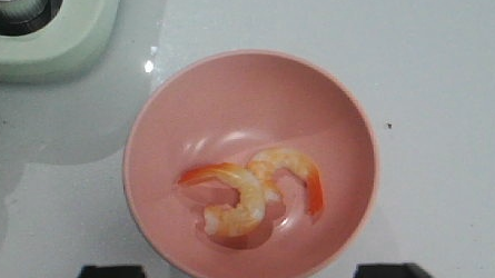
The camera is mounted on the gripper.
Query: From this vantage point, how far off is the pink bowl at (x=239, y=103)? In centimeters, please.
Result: 34.1 centimeters
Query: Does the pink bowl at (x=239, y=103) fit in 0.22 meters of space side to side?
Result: Yes
